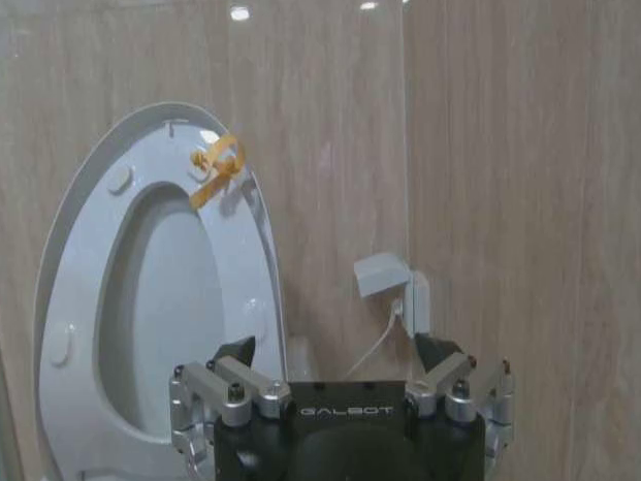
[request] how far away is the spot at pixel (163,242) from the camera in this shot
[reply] 22.4 inches
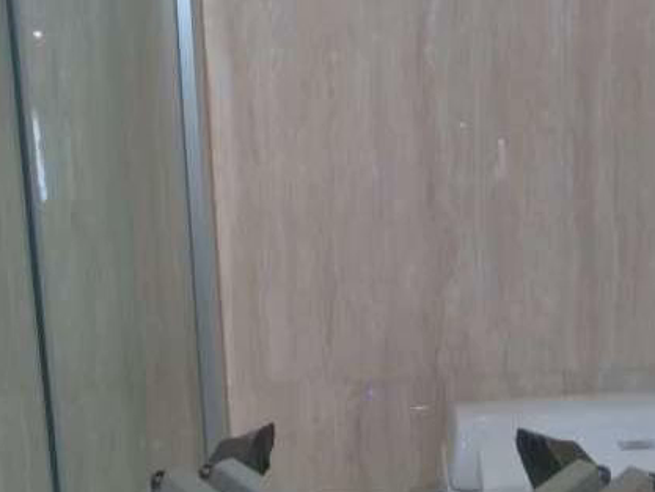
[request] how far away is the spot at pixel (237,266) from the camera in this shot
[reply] 34.4 inches
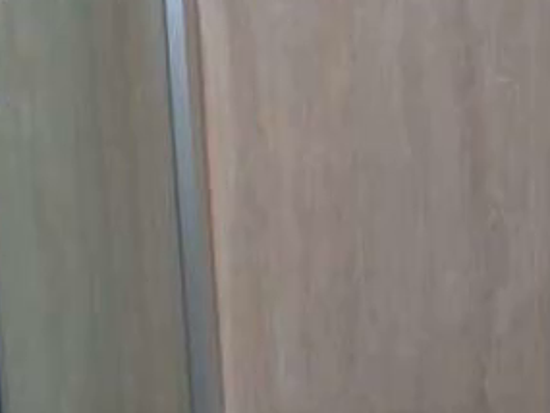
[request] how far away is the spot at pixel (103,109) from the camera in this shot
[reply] 29.4 inches
